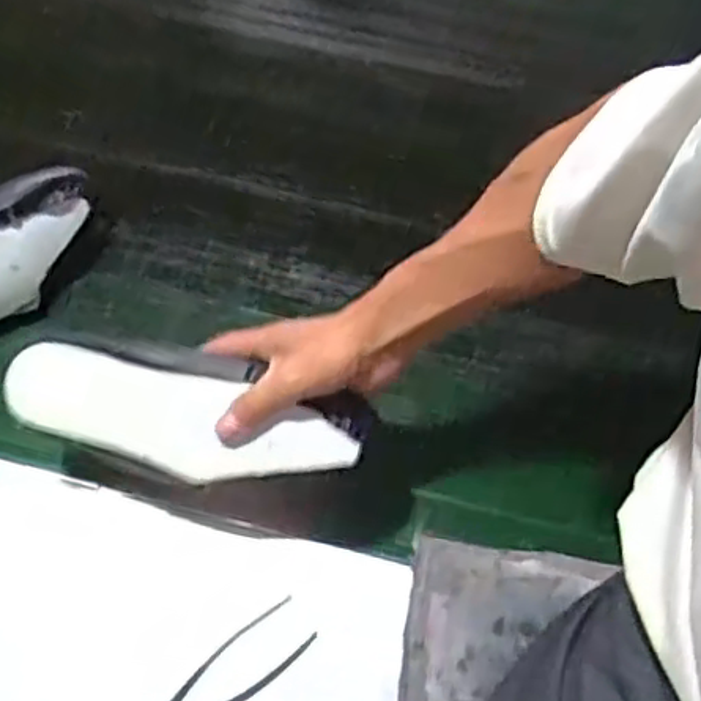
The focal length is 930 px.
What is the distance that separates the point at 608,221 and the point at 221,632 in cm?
45.8

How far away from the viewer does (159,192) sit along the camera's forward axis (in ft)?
2.986

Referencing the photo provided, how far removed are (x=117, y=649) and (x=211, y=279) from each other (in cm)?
34.5

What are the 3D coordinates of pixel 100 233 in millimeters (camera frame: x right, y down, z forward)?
(-239, -112, 888)

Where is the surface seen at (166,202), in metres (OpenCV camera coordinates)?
(-0.180, -0.145, 0.908)

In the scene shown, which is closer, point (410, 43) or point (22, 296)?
point (22, 296)

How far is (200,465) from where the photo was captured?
67.0cm

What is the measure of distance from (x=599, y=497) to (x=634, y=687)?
287 millimetres

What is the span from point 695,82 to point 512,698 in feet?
1.372

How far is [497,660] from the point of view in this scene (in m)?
0.650

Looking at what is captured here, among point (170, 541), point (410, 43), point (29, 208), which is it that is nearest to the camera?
point (170, 541)

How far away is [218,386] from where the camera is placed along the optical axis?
2.229ft

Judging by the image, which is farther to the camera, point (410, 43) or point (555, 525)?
point (410, 43)

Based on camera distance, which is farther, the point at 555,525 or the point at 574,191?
the point at 555,525

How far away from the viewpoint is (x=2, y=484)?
76.2cm

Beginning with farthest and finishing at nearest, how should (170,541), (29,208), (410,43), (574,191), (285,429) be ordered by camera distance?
1. (410,43)
2. (29,208)
3. (170,541)
4. (285,429)
5. (574,191)

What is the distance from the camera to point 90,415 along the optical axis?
2.240 feet

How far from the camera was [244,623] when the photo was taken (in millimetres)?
733

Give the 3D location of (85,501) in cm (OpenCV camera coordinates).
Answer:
(-21.2, 12.1, 75.2)

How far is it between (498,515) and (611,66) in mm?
602

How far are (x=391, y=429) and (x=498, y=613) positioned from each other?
8.45 inches

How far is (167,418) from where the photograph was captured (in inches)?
26.80

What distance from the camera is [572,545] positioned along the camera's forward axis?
795 millimetres
